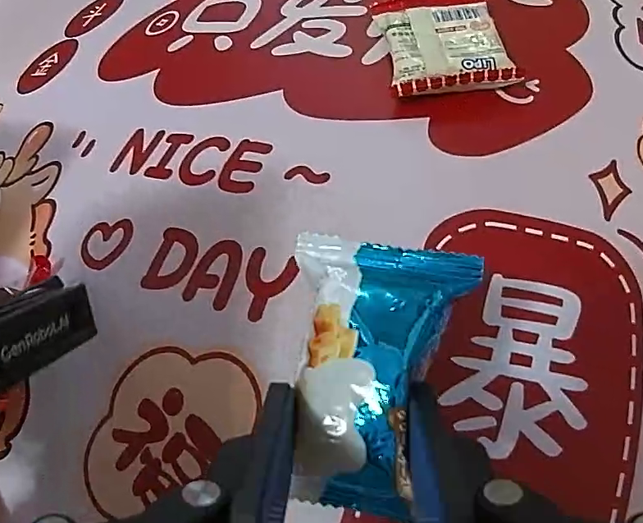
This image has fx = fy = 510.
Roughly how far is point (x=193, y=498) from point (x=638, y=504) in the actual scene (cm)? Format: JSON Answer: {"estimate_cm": 15.1}
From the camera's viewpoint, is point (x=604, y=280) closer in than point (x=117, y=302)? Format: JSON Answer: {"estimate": true}
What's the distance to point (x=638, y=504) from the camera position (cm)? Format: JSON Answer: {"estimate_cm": 13.4}
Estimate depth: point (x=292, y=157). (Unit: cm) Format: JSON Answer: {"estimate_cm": 23.7}
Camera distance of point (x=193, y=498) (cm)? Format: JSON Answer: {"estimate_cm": 7.4}
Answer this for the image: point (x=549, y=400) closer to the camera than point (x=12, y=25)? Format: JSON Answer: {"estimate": true}
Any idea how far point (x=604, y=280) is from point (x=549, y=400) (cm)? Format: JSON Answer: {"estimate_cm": 5.5}
